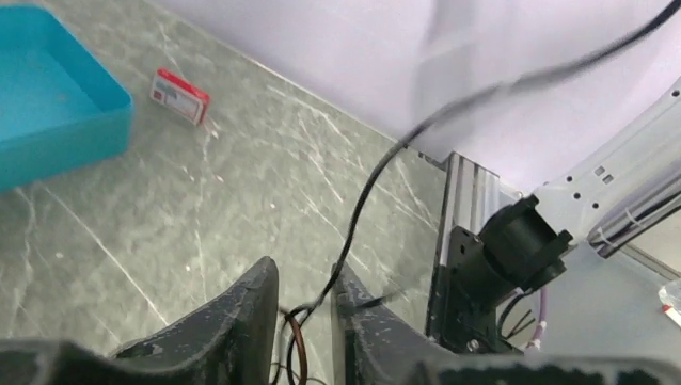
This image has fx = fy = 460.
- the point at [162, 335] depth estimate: 83 mm
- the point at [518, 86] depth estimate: 704 mm
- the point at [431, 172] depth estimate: 727 mm
